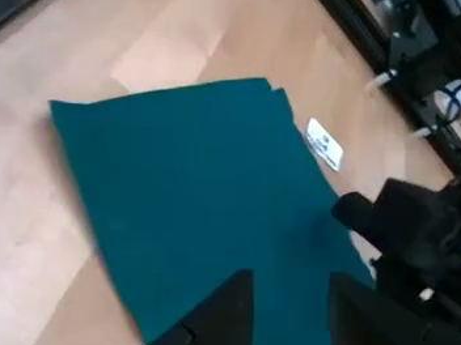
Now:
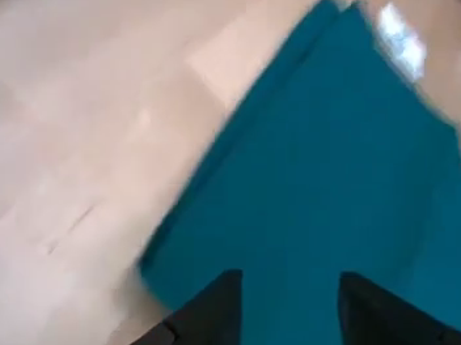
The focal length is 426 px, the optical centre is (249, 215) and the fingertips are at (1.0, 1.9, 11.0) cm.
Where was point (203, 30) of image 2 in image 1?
[120, 51]
